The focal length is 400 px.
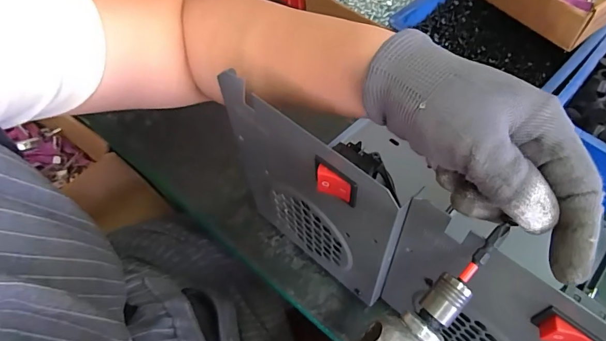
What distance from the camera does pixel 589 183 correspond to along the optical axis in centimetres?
16.0

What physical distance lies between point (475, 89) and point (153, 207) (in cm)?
60.4

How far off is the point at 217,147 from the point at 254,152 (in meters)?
0.183

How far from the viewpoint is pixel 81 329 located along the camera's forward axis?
10.24 inches

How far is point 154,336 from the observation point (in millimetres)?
368

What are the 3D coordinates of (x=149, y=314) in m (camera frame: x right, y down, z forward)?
(-0.138, 0.135, 0.387)

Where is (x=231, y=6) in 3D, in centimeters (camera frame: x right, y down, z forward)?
(-4.8, -11.6, 30.4)

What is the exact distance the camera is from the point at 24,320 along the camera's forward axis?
236 mm

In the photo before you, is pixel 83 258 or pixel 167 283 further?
pixel 167 283

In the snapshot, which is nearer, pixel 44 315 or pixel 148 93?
pixel 44 315

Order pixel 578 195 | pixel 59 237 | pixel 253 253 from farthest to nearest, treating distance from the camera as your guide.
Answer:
pixel 253 253 > pixel 59 237 > pixel 578 195

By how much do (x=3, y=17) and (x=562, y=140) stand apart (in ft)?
0.966

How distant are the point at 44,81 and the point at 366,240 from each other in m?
0.213

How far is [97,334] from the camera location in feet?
0.881

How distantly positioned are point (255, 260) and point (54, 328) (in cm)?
17.9

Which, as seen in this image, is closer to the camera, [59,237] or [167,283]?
[59,237]

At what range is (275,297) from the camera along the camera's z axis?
55.1cm

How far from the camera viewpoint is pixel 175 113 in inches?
20.66

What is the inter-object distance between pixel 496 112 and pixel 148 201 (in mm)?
615

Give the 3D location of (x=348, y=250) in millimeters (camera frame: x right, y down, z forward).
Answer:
(37, 62, 301)

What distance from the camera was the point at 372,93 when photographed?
0.204 metres

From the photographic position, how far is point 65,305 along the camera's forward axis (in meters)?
0.240

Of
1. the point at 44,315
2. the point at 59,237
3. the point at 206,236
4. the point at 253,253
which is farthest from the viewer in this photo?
the point at 206,236
